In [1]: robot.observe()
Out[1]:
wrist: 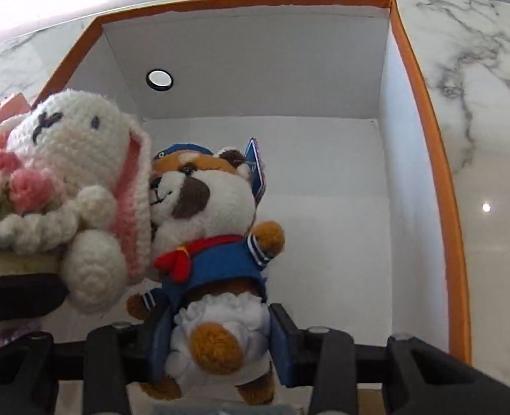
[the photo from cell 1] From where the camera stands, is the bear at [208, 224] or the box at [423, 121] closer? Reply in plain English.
The bear is nearer the lens.
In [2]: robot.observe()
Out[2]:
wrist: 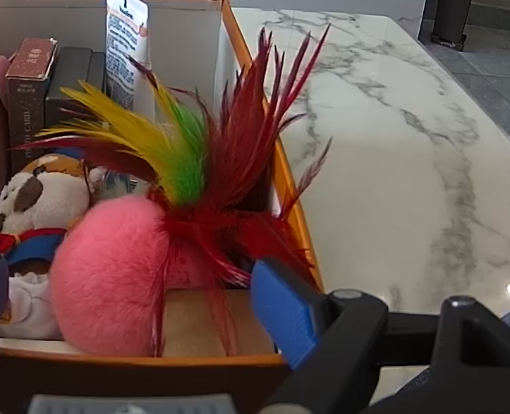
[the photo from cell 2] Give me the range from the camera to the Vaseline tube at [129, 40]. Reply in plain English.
Its depth is about 30.0 cm.
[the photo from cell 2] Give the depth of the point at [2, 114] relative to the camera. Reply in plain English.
It's roughly 29.1 cm from the lens.
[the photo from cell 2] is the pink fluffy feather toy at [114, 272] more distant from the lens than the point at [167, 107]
No
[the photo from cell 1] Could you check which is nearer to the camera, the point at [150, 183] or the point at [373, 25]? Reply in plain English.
Should be the point at [150, 183].
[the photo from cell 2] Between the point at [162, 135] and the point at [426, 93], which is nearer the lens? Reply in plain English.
The point at [162, 135], by the look of it.
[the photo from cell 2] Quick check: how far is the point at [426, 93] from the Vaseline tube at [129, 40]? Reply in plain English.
I'd say 34.1 cm.
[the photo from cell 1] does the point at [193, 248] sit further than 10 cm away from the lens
Yes
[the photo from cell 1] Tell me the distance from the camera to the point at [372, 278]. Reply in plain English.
Its depth is about 23.2 cm.
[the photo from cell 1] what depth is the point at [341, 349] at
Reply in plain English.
8.8 cm or so.
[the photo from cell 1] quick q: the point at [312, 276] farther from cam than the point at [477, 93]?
No
